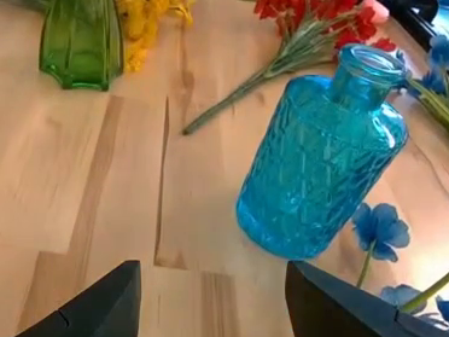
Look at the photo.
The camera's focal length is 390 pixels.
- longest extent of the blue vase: 0.112m.
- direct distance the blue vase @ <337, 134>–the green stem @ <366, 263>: 0.091m.
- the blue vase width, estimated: 0.057m.
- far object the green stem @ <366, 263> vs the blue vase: The green stem.
